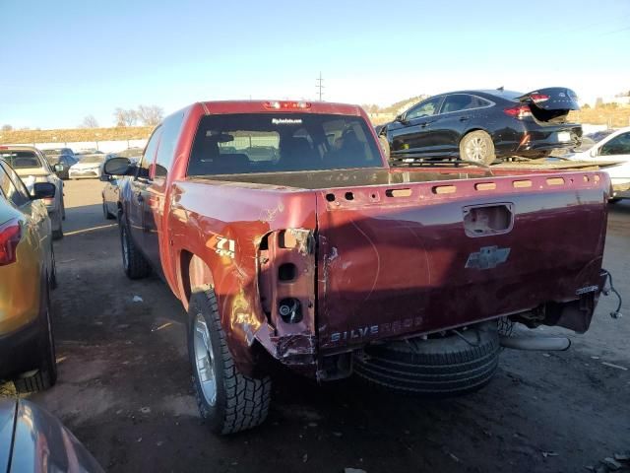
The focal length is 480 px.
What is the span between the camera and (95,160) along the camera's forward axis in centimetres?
2684

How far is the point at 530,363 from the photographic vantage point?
13.1 feet

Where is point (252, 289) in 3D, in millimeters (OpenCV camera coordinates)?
(-282, 238, 2172)

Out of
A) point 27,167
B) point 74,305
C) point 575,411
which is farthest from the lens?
point 27,167

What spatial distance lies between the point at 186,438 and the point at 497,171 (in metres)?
2.89

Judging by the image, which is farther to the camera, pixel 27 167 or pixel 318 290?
pixel 27 167

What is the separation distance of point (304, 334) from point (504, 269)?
1163 millimetres

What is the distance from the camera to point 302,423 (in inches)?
122

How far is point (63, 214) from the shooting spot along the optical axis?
1188 cm

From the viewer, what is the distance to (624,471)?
2621 mm

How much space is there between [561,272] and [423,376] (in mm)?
1060

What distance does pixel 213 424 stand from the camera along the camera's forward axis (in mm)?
2869

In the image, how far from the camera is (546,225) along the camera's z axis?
8.55 ft

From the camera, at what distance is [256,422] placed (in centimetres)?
285

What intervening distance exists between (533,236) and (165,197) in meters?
2.58

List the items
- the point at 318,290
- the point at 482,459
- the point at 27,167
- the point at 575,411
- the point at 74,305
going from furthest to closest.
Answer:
the point at 27,167 > the point at 74,305 > the point at 575,411 > the point at 482,459 > the point at 318,290

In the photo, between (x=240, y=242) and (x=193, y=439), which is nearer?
(x=240, y=242)

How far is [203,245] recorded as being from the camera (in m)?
2.78

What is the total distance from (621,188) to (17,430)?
37.7 feet

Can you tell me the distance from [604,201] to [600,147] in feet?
31.6

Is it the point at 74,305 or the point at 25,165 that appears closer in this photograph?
the point at 74,305

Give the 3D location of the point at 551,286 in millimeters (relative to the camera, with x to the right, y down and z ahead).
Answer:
(1361, 286, 2768)

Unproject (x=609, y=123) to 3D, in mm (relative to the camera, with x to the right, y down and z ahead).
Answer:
(21719, -8303, 35469)
